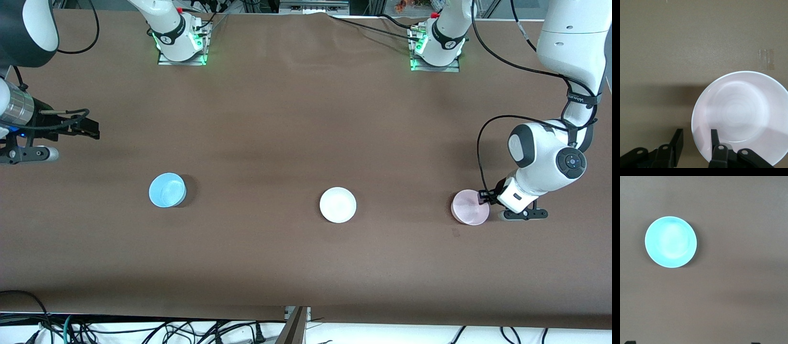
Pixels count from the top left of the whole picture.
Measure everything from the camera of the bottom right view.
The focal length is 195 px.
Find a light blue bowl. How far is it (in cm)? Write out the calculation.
Position in the image: (670, 241)
Opposite edges: (644, 242), (696, 242)
Size in pixels = 696 - 644 = 52 px
Physical size ≈ 12.2 cm
Distance = focal length · physical size / size in pixels = 195 · 12.2 / 52 = 45.8 cm
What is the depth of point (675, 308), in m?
0.550
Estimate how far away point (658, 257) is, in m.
0.483
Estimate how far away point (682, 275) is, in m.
0.524
